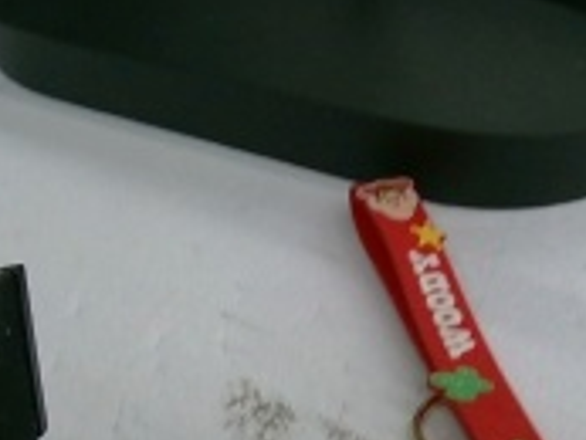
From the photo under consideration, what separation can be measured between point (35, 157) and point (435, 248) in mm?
147

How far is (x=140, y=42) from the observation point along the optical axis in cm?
30.7

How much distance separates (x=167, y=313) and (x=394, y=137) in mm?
85

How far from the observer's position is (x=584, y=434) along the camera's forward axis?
0.175 m

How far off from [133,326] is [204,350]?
23mm

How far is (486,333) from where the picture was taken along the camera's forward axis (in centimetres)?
19.8

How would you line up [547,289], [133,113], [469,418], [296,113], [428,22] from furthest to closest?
[428,22] → [133,113] → [296,113] → [547,289] → [469,418]

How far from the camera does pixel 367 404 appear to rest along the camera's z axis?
0.186 metres

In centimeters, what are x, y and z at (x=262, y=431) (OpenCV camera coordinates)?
(-0.8, 5.3, 18.2)

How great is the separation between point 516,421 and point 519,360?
27mm

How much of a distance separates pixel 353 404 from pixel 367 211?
56mm

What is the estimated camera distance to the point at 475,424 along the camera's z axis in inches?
6.52

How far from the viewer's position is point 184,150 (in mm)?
260

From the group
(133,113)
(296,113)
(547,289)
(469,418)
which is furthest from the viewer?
(133,113)

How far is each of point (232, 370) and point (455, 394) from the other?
60 mm

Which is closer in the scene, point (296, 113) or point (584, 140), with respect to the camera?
point (584, 140)

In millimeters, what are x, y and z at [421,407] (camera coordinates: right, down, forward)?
(32, 47, 181)

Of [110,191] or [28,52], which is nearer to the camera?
[110,191]

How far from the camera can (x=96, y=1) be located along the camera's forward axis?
33.3 centimetres

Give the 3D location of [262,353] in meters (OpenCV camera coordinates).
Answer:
(-0.008, 0.036, 0.199)

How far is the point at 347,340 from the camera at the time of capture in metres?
0.200

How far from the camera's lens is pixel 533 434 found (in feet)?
0.541
